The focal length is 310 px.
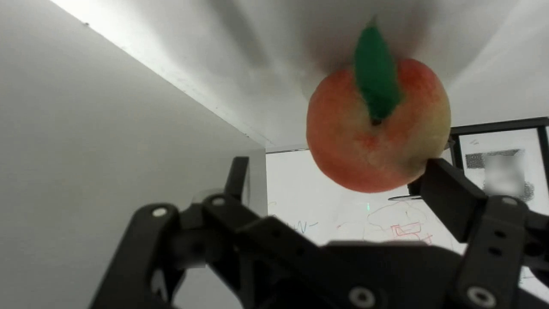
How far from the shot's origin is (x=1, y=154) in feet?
0.328

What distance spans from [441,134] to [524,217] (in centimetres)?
4.6

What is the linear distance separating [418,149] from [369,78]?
4.0 cm

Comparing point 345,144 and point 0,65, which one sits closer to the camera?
point 0,65

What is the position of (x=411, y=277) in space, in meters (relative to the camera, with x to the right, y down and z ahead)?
(0.035, 0.032, 0.082)

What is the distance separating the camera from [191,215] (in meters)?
0.112

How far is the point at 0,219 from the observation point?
0.099 metres

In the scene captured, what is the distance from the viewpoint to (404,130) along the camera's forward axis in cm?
14.1

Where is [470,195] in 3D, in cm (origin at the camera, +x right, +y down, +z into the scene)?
(7.4, 1.5, 12.0)

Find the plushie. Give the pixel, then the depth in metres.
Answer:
(343, 142), 0.149 metres

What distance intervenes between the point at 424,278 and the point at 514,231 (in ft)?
0.120

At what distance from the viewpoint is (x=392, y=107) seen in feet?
0.459

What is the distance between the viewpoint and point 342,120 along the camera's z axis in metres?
0.149

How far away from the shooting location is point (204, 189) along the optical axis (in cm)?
22.0

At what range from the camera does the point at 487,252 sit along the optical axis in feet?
0.268

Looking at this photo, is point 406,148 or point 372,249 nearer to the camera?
point 372,249

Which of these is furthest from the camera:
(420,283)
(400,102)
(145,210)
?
(400,102)

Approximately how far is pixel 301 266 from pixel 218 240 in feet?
0.159
